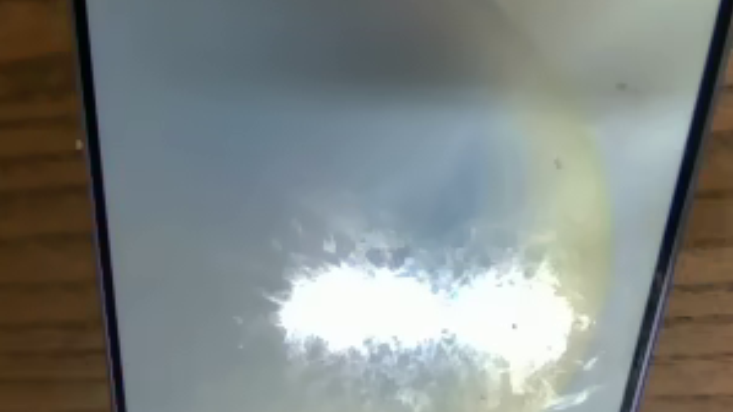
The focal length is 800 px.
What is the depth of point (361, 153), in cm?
9.6
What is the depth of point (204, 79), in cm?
9.3
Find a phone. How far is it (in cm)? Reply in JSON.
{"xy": [393, 141], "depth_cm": 9.5}
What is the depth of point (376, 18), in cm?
8.9
